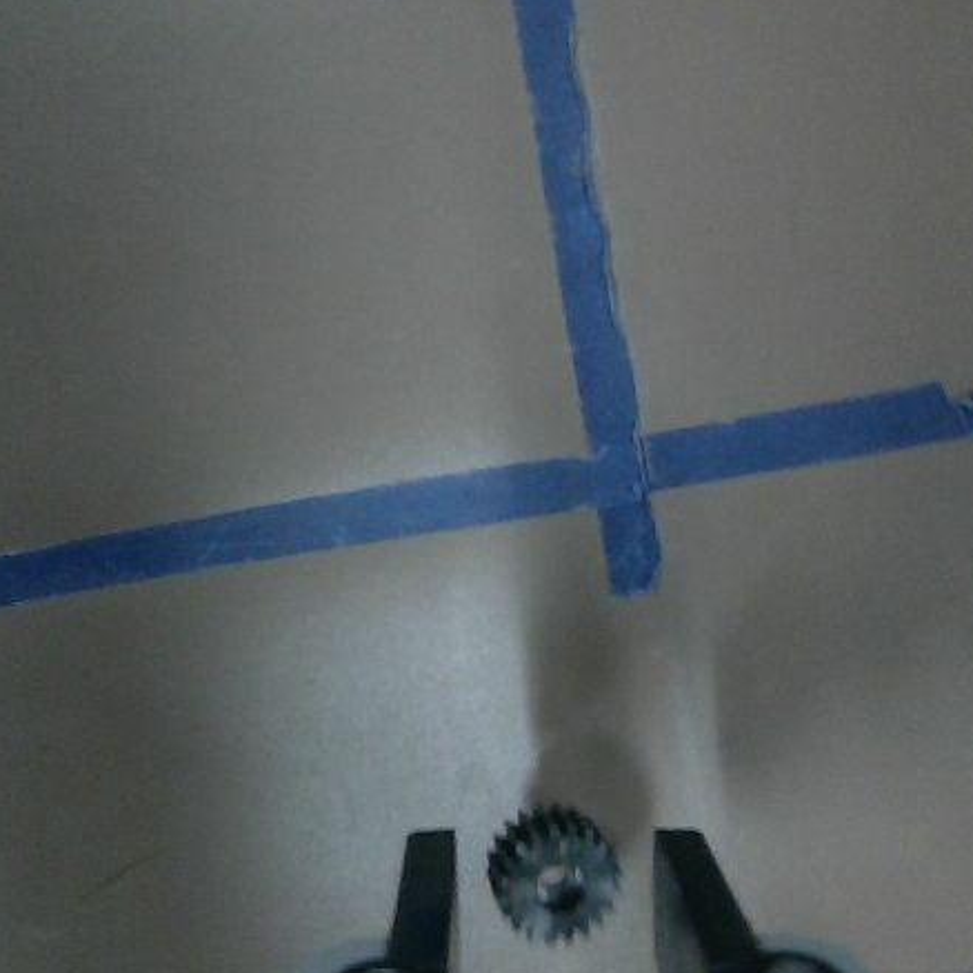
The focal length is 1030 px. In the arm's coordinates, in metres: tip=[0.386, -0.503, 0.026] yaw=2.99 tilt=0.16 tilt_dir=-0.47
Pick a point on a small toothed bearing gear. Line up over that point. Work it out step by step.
Small toothed bearing gear: pixel (552, 885)
Going straight down, the gripper lands at: (568, 824)
Error right in the picture ≈ -0.003 m
Error up in the picture ≈ -0.012 m
Picture right, in the arm's axes = (cos(yaw), sin(yaw)) = (cos(2.99), sin(2.99)) = (-0.989, 0.151)
Picture up, in the arm's axes = (-sin(yaw), cos(yaw)) = (-0.151, -0.989)
Move = error right × picture right + error up × picture up = -0.003 × (-0.989, 0.151) + (-0.012) × (-0.151, -0.989) = (0.005, 0.011) m
Goal = tip + move = (0.386, -0.503) + (0.005, 0.011) = (0.391, -0.492) m
Length of the move = √(0.005² + 0.011²) = 0.012 m
Lined up to begin with (within 0.02 m)? 0.012 < 0.02, so yes
